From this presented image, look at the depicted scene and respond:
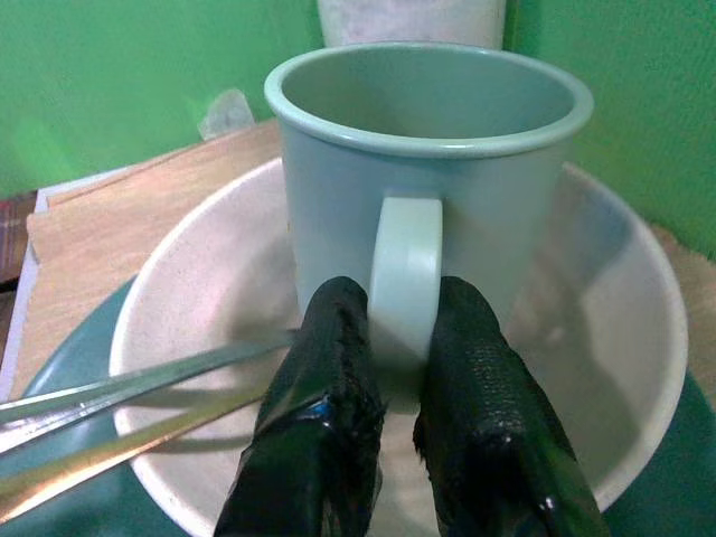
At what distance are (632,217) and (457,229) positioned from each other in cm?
7.6

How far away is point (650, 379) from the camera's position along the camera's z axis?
10.5 centimetres

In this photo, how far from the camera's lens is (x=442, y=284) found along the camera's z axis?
0.282ft

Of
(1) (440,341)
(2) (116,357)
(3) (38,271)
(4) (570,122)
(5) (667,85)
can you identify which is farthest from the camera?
(3) (38,271)

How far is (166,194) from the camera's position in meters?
0.297

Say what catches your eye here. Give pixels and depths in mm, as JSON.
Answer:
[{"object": "pale green enamel-look mug", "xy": [431, 168], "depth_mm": 89}]

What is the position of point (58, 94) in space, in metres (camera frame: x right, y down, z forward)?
(-0.204, -0.116, 0.309)

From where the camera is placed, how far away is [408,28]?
23.0 centimetres

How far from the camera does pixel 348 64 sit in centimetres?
14.6

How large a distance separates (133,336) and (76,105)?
258 millimetres

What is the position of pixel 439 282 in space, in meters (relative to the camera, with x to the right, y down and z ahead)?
(0.014, 0.003, 0.075)

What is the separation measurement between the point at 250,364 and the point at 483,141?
0.333 feet

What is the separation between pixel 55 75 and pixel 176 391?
282 mm

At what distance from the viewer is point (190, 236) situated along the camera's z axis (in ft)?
0.551

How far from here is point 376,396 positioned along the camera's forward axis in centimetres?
6.2

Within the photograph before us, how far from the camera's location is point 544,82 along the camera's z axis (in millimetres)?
132

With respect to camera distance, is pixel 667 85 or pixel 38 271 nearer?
pixel 667 85

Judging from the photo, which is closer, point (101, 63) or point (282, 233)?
point (282, 233)
